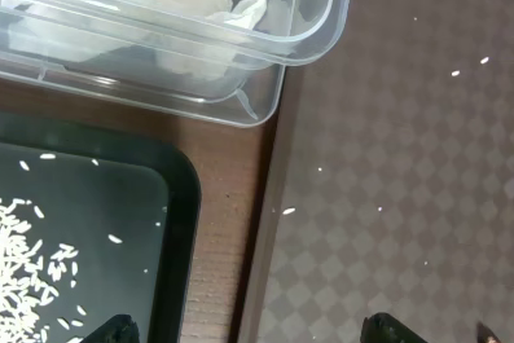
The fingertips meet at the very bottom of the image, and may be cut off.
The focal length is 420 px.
the shallow black rectangular tray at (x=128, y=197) sideways correction - left 61 millimeters
camera range to the shallow black rectangular tray - 216 millimeters
